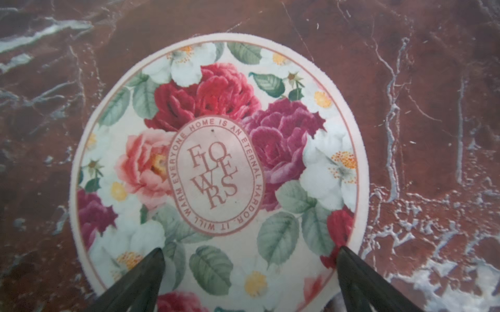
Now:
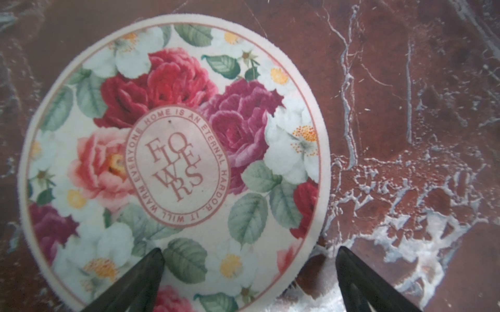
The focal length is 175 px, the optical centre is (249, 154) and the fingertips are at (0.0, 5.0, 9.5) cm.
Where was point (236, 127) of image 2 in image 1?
[275, 144]
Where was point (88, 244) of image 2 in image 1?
[123, 236]
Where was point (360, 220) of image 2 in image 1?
[399, 259]
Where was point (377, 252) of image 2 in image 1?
[416, 297]
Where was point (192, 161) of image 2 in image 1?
[228, 171]
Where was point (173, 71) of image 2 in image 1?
[221, 84]
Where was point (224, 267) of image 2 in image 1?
[248, 284]
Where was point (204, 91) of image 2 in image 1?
[248, 106]
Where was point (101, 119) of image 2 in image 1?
[151, 120]
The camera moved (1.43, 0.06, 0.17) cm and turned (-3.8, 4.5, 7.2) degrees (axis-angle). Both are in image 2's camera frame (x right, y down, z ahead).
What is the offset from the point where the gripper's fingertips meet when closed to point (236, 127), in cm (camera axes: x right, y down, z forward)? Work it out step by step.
In image 1: (275, 144)
Lens distortion: small
Corrected for the turn = (275, 144) rotated by (3.8, -4.5, -7.2) degrees = (259, 130)
Parallax in x = 259 - 236 = 23 px
Pixels from centre = 259 - 249 = 10 px
Depth = (focal length * move right - pixels from centre * move ahead) / parallax = (175 * 1.43 - 10 * 0.17) / 23 = (250.25 - 1.7) / 23 = 248.55 / 23 = 10.8 cm
Right of the camera = (x - centre x) * depth / focal length = (236 - 249) * 10.8 / 175 = -0.8 cm
Down from the camera = (y - centre y) * depth / focal length = (127 - 154) * 10.8 / 175 = -1.7 cm
From the fingertips = (right, down, depth) - fingertips = (-0.8, -1.7, 10.8) - (0.0, 5.0, 9.5) = (-0.8, -6.7, 1.3) cm
Between the fingers? no
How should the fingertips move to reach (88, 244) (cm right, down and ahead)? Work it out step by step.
In image 1: (123, 236)
Lens distortion: small
Corrected for the turn = (123, 236) rotated by (3.8, -4.5, -7.2) degrees = (117, 243)
Parallax in x = 117 - 88 = 29 px
Pixels from centre = 117 - 249 = -132 px
Depth = (focal length * move right - pixels from centre * move ahead) / parallax = (175 * 1.43 - (-132) * 0.17) / 29 = (250.25 - (-22.44)) / 29 = 272.69 / 29 = 9.4 cm
Right of the camera ≈ -8.7 cm
Down from the camera ≈ 4.5 cm
From the fingertips = (right, down, depth) - fingertips = (-8.7, 4.5, 9.4) - (0.0, 5.0, 9.5) = (-8.7, -0.5, -0.1) cm
Between the fingers? no
